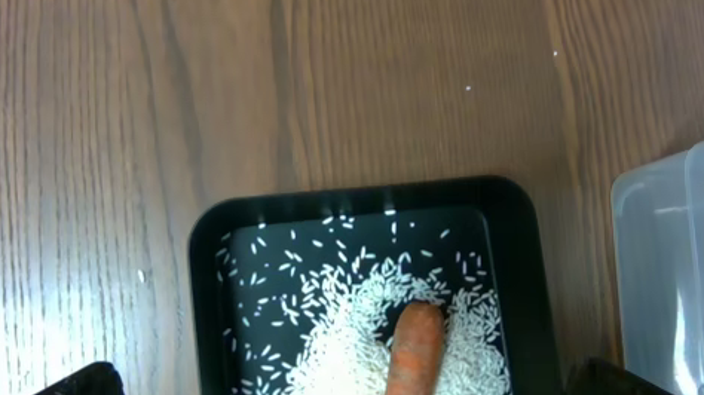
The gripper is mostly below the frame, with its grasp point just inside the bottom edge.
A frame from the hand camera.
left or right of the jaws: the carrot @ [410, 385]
Confirmed: right.
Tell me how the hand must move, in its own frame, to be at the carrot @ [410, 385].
The gripper should go 3.6 cm right, 12.3 cm down and 12.1 cm forward.
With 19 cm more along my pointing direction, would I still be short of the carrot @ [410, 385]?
nope
